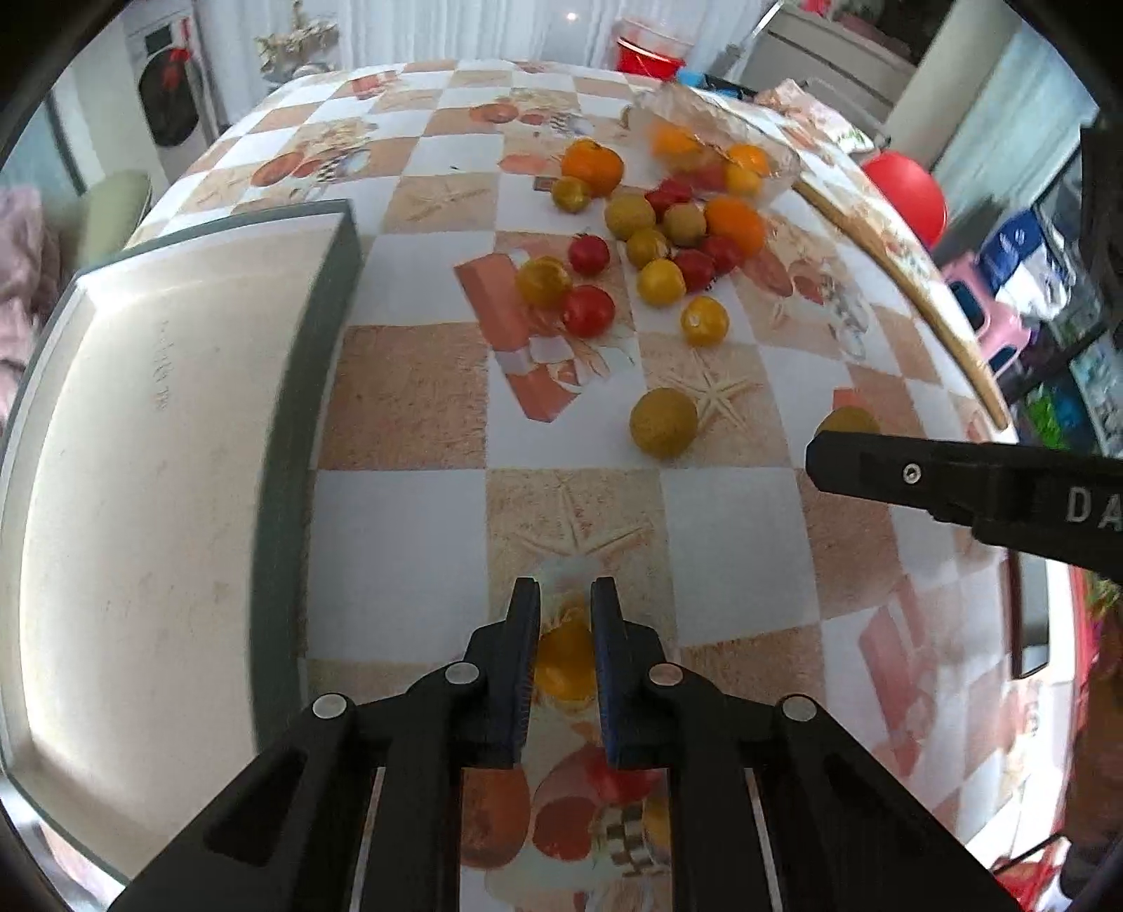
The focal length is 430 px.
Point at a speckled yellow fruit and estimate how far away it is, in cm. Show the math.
Pixel: (665, 419)
Endpoints: (636, 403), (691, 441)
Apparent size = √((691 - 636)² + (441 - 403)²) = 67 px
Real size ≈ 2.4 cm
Distance from the camera = focal length × real size / apparent size = 430 × 2.4 / 67 = 15.4 cm
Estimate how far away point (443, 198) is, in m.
0.203
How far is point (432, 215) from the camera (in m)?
0.196
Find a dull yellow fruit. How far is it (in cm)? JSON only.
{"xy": [629, 213], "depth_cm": 19.0}
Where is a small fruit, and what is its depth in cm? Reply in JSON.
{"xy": [703, 321], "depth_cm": 17.4}
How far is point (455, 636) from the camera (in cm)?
12.9
